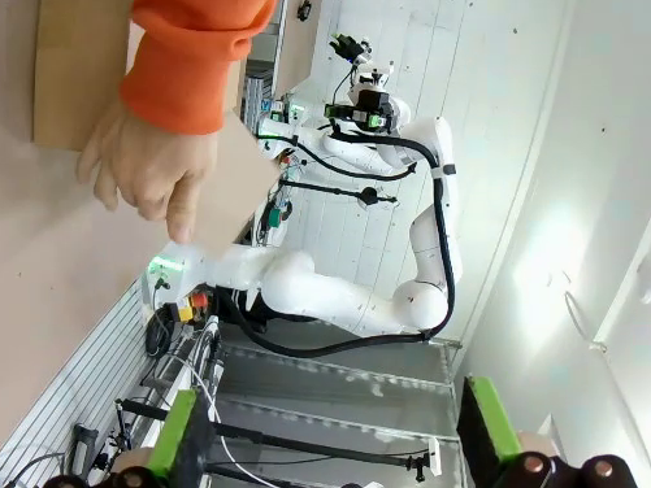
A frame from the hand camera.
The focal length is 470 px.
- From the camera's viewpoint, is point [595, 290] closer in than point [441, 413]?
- Yes
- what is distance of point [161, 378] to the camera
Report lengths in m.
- The camera is 1.17 metres from point [161, 378].
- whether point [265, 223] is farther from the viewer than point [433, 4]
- No
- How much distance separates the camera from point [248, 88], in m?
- It's 1.87 metres away.
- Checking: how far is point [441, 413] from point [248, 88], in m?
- Close to 2.80 metres.
